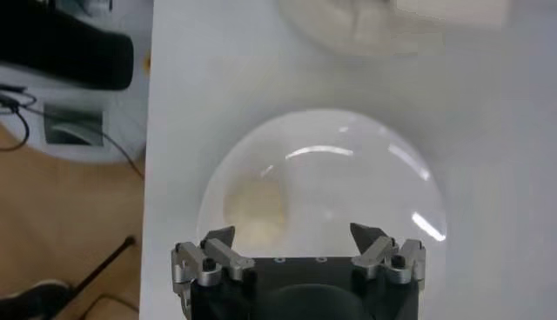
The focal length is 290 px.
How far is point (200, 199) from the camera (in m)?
0.37
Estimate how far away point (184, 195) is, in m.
0.37
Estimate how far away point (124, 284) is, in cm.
105.0
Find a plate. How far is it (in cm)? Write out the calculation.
Pixel: (365, 175)
Edge pixels: (214, 172), (442, 203)
Apparent size = sqrt((442 - 214)**2 + (203 - 172)**2) = 230 px
Physical size ~ 28.6 cm
Depth = focal length * physical size / apparent size = 290 * 28.6 / 230 = 36.1 cm
